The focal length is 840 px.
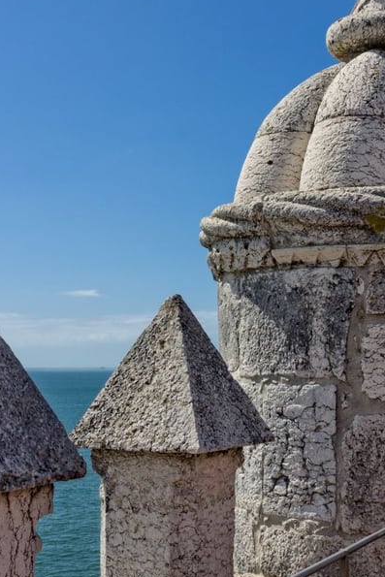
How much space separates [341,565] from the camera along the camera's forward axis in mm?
3212

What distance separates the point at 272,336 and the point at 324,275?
0.49 m

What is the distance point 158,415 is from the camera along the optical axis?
12.1 feet

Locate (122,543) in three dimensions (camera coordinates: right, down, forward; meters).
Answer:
(-0.30, 1.09, 3.75)

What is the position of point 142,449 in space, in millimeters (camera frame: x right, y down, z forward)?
(-208, 670, 3605)

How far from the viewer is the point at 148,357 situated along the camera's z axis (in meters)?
3.89

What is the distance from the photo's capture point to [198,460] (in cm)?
362

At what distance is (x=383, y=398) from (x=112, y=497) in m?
1.68

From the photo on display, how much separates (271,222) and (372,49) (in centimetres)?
157

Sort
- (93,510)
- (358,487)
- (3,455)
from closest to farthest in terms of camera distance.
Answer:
(3,455)
(358,487)
(93,510)

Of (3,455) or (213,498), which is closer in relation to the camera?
(3,455)

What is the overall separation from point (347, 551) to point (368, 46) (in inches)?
141

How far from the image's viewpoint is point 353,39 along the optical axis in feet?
18.2

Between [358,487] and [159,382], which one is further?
[358,487]

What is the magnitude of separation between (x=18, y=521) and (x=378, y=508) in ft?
8.45

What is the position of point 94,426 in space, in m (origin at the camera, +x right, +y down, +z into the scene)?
(-0.42, 0.59, 3.75)

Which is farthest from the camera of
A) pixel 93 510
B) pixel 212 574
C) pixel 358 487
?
pixel 93 510

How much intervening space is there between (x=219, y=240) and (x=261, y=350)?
2.51 ft

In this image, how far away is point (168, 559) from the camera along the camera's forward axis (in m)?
3.59

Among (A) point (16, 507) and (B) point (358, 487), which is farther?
(B) point (358, 487)

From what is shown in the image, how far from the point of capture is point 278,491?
491 cm

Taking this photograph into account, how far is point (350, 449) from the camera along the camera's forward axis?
15.4ft

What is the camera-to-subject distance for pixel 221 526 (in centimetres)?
379
